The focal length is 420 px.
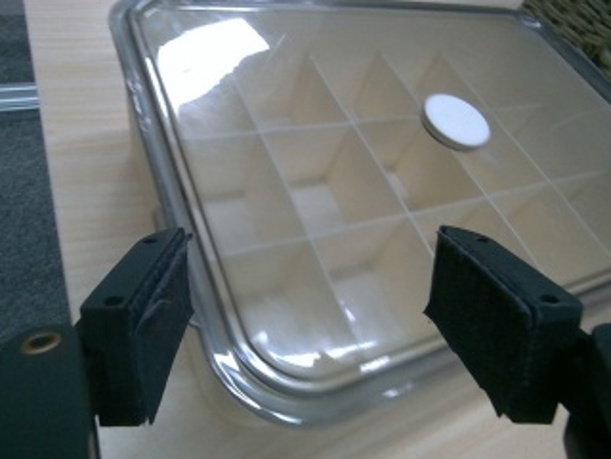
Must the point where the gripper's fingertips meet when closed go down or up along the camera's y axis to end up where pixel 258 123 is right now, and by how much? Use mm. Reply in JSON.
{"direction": "up", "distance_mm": 62}

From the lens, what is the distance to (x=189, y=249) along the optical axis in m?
0.13

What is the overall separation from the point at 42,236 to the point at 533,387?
96.7cm

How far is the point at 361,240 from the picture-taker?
209mm

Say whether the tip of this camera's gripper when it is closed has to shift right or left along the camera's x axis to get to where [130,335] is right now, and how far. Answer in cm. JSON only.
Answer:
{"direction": "left", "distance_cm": 2.9}

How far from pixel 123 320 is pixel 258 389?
5.8 centimetres

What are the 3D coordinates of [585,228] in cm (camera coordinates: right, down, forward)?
(16.2, -0.1, 25.4)

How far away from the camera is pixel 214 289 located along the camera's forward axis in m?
0.12

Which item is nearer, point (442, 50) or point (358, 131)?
point (358, 131)

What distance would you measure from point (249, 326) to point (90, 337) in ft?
0.20

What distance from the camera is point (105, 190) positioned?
8.63 inches

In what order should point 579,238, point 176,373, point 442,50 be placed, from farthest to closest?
point 442,50
point 579,238
point 176,373

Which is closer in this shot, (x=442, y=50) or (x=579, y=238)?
(x=579, y=238)

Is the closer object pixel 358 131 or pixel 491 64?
pixel 358 131

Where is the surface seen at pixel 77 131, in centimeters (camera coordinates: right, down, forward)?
(-13.5, -5.8, 23.4)

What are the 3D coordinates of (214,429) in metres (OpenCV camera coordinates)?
(-0.039, 0.085, 0.173)

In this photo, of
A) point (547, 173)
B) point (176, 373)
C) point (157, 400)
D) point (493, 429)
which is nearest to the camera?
point (157, 400)

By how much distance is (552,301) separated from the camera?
2.88 inches

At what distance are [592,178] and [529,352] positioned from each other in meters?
0.25

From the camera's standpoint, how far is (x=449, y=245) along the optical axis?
0.308ft

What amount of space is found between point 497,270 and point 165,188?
0.10 meters

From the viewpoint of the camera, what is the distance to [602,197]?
0.863 feet

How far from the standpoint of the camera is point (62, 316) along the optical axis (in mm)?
767

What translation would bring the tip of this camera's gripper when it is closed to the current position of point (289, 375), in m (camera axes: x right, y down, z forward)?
(-0.005, 0.034, 0.004)

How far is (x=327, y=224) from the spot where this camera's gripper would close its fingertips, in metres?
0.14

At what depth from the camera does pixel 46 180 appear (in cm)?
90.2
